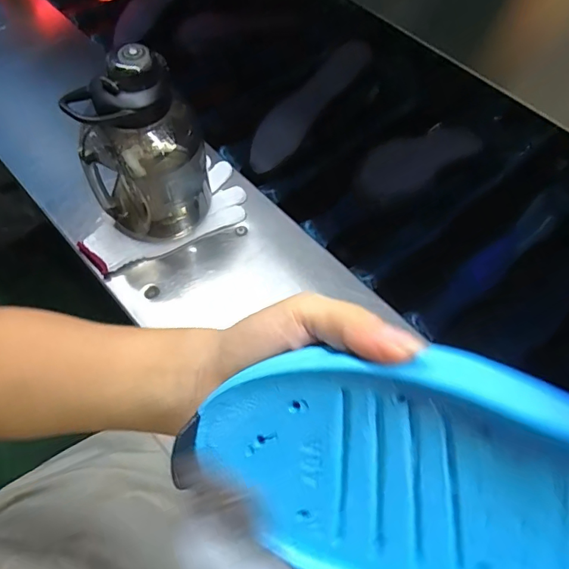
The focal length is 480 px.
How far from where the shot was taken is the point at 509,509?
18.0 centimetres

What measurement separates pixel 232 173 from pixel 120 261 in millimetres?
196

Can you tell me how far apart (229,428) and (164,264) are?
43.0 centimetres

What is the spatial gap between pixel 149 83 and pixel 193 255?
22.6cm

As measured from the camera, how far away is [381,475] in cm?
19.7

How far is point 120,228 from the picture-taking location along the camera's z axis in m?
0.596

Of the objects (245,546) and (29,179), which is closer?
(245,546)

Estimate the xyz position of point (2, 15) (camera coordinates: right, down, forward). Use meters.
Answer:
(-0.507, -0.483, 0.830)

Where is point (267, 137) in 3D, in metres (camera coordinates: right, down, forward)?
(-0.027, -0.226, 0.725)

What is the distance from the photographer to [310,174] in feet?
2.343

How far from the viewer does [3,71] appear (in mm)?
769

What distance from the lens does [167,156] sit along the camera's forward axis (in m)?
0.558

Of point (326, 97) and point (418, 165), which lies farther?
point (326, 97)

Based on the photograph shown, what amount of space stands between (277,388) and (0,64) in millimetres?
849

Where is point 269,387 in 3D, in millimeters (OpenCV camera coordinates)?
(-6, 42, 194)

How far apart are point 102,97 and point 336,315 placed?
0.372 metres

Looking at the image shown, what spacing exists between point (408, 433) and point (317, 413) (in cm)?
3.6

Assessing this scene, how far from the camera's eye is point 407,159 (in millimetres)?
612

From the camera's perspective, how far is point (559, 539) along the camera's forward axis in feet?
0.568

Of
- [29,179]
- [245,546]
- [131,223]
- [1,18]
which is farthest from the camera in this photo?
[1,18]

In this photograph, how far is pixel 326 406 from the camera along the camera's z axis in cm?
19.4

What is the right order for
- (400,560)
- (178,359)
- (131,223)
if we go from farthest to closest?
1. (131,223)
2. (178,359)
3. (400,560)

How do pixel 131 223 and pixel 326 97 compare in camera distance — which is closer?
pixel 131 223
